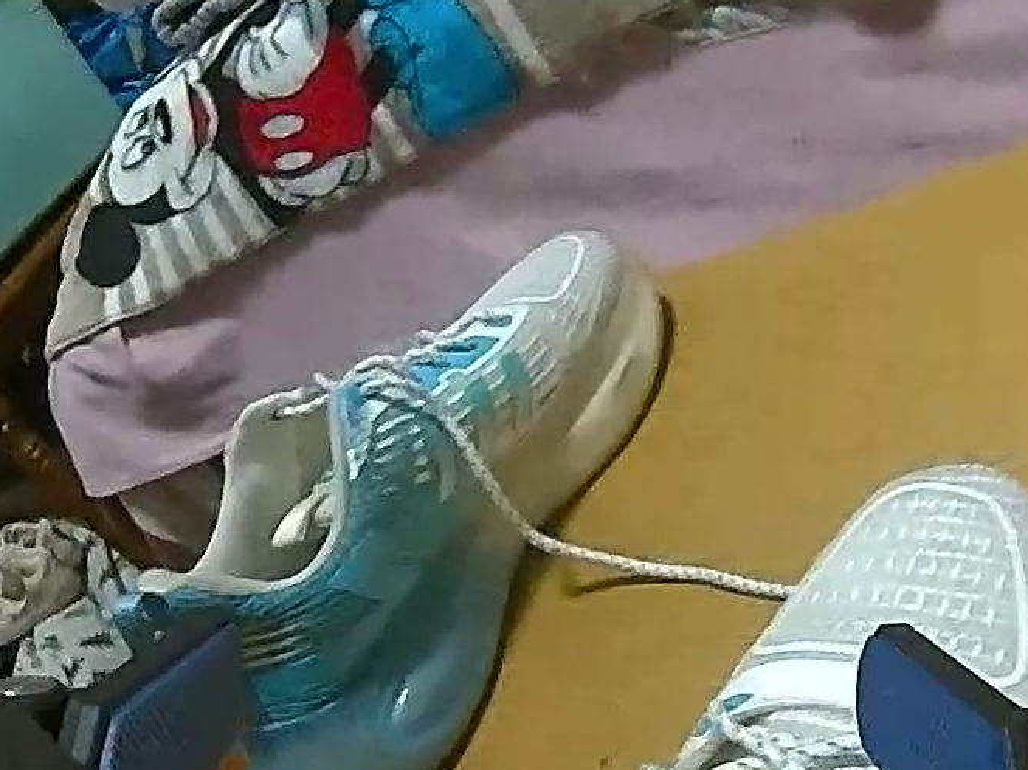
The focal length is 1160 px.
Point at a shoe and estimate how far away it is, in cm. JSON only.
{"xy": [382, 495], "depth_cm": 38.0}
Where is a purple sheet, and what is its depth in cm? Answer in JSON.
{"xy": [968, 19], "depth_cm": 48.6}
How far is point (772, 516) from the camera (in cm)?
38.1
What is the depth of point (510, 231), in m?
0.634
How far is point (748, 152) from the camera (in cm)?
55.4
